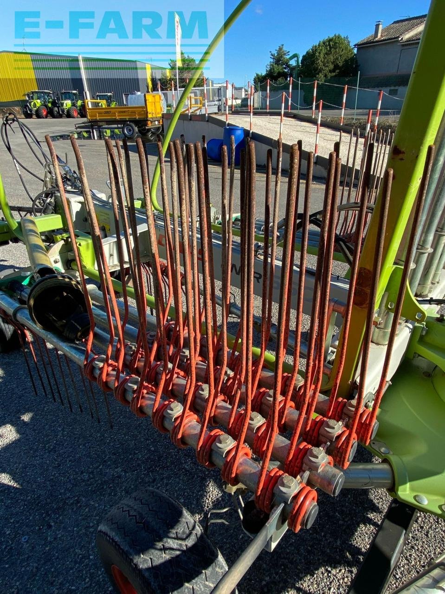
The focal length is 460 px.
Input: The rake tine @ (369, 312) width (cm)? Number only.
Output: 1.2
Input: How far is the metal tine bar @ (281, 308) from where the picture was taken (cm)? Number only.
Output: 72.6
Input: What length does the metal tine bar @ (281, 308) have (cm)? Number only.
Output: 55.5
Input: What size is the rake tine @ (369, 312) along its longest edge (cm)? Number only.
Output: 47.8
